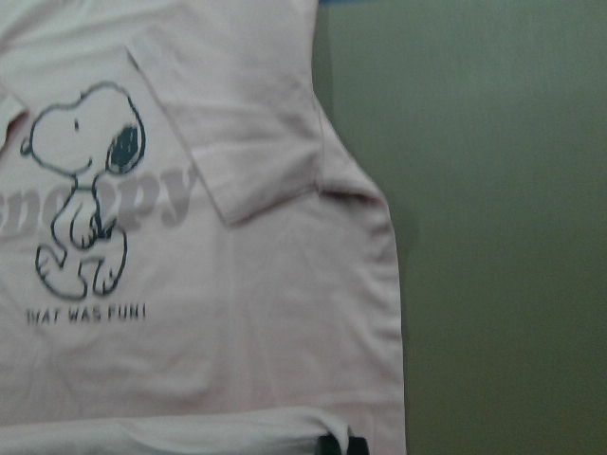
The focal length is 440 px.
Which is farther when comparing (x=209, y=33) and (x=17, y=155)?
(x=17, y=155)

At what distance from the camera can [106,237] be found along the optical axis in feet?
1.120

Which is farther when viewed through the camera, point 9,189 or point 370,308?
point 9,189

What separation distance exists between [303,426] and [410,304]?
12.6 cm

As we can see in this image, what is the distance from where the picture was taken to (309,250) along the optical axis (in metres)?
0.304

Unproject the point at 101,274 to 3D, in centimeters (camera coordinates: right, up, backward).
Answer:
(-15.8, -3.7, -34.0)

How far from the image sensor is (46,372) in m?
0.341

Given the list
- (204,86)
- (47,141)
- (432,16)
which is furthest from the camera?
(47,141)

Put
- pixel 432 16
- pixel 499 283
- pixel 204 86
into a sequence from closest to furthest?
1. pixel 499 283
2. pixel 432 16
3. pixel 204 86

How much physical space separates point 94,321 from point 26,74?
22.4 centimetres

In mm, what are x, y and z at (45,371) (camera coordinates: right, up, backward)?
(-202, -113, -341)

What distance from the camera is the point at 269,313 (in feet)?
1.003

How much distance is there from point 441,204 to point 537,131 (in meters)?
0.074

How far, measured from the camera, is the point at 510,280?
0.893 feet

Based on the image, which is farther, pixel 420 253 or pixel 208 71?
pixel 208 71

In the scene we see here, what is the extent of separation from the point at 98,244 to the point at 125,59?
0.496 feet

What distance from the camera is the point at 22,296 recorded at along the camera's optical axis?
353 mm

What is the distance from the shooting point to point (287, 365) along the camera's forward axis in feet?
0.986

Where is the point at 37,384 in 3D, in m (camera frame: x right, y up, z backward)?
(-0.209, -0.124, -0.341)

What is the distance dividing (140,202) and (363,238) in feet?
0.566

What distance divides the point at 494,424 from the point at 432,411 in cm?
3.7

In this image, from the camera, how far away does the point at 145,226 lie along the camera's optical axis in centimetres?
33.5

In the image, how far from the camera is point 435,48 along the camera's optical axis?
0.296 m
